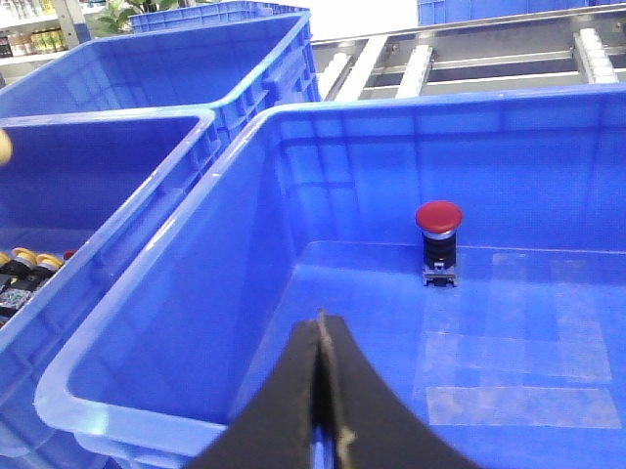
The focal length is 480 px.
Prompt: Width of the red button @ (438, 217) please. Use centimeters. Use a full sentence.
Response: The red button @ (438, 217) measures 3.9 centimeters across.

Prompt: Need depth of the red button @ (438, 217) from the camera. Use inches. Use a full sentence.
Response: The depth of the red button @ (438, 217) is 16.4 inches.

